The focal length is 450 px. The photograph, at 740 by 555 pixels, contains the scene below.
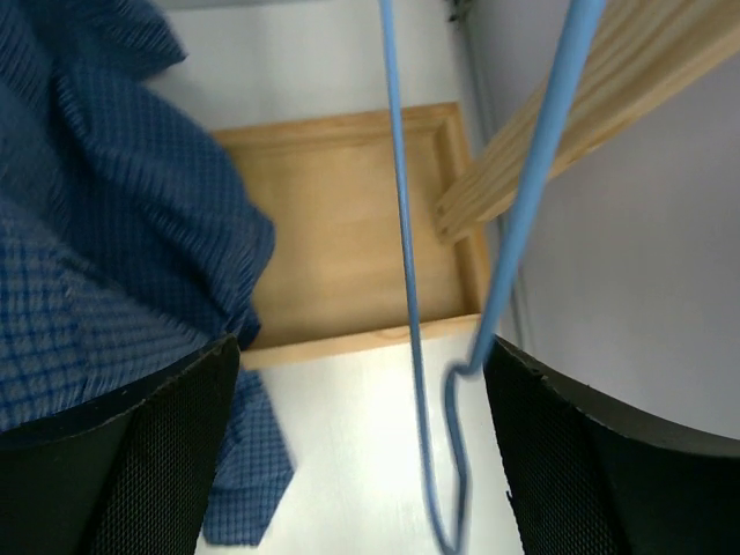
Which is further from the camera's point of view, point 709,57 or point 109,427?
point 709,57

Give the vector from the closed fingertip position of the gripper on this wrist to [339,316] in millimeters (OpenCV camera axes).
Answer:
(-28, 17, 330)

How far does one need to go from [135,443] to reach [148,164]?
35.8 centimetres

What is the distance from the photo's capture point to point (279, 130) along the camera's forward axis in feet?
1.47

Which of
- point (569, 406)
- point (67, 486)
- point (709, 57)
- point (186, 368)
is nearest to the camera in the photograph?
point (67, 486)

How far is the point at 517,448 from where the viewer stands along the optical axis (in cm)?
11.6

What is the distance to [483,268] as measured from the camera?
453mm

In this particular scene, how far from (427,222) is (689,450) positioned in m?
0.45

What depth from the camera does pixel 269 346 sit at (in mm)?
466

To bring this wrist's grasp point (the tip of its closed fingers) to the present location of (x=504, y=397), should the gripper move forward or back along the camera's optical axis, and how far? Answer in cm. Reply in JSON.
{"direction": "back", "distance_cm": 2.2}

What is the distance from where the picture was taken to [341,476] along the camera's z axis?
0.47 metres

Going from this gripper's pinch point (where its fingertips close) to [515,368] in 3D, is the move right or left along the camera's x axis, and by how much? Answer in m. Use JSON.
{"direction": "right", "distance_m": 0.042}

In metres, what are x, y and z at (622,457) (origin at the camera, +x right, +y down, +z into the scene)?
(0.039, 0.027, 0.070)

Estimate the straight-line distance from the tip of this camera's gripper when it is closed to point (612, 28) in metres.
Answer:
0.17

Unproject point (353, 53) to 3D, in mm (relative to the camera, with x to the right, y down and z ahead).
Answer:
(-19, -264, 522)

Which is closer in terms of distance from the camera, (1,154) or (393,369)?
(1,154)

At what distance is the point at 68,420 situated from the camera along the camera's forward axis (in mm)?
79

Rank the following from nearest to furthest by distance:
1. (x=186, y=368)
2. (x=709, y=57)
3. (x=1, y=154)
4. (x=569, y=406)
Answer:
1. (x=569, y=406)
2. (x=186, y=368)
3. (x=709, y=57)
4. (x=1, y=154)

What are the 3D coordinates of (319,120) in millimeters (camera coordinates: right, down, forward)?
(-50, -161, 454)

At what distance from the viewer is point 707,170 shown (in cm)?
26.7

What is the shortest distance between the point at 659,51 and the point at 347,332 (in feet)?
1.20

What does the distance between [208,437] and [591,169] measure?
1.188 ft

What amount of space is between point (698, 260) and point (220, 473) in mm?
407

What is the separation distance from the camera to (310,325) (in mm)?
474

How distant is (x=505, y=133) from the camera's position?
30.2 centimetres

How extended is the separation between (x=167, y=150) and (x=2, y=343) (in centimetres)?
30.0

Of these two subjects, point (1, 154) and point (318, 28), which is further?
point (318, 28)
